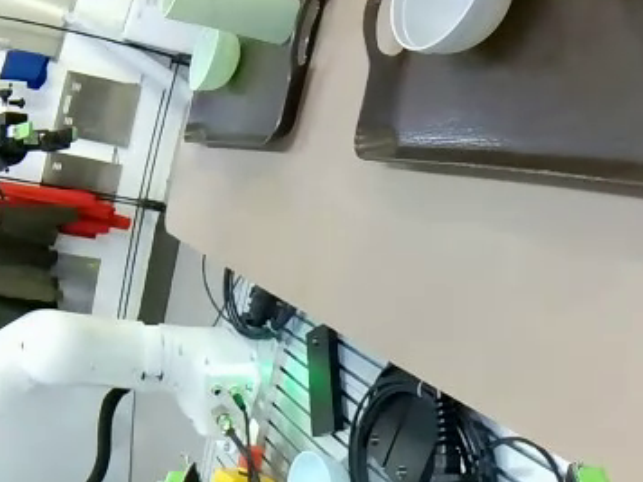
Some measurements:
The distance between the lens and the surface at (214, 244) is 922 mm.
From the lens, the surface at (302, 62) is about 751 mm away.
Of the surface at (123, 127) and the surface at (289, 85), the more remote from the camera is the surface at (123, 127).
